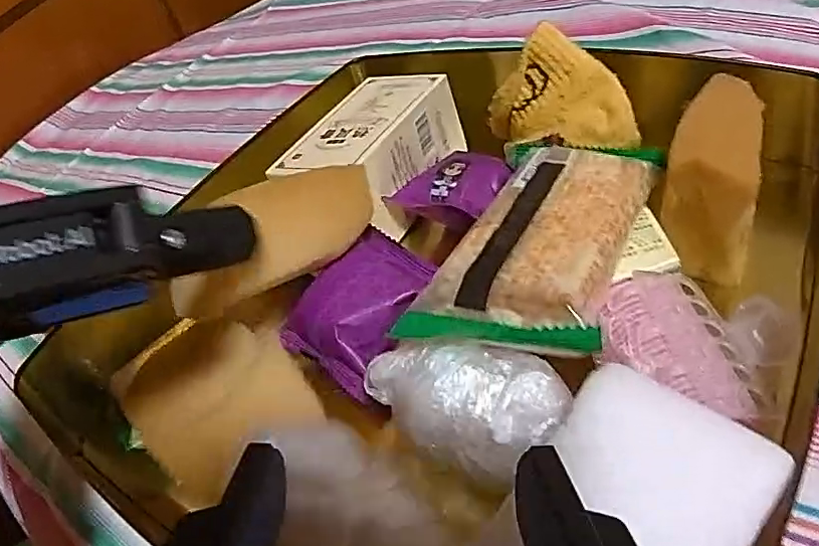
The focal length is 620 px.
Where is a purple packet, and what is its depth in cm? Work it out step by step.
Position in the image: (347, 312)
Opposite edges: (324, 370), (401, 248)
Size in the image = √((401 - 324)² + (370 - 248)²) = 144 px
Actual size ≈ 5.4 cm
Depth = focal length · actual size / size in the image = 620 · 5.4 / 144 = 23.2 cm
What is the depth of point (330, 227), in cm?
22.2
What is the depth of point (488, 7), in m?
0.478
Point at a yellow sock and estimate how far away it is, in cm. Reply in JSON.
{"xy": [559, 94], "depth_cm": 24.1}
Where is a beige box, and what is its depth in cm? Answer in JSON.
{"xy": [397, 126], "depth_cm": 27.7}
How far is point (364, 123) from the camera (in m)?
0.288
